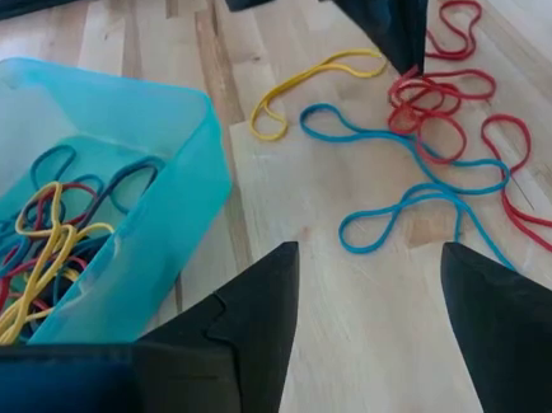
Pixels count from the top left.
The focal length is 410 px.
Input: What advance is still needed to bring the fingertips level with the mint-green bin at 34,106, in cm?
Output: 21.1 cm
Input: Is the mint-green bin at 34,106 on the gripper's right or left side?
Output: left
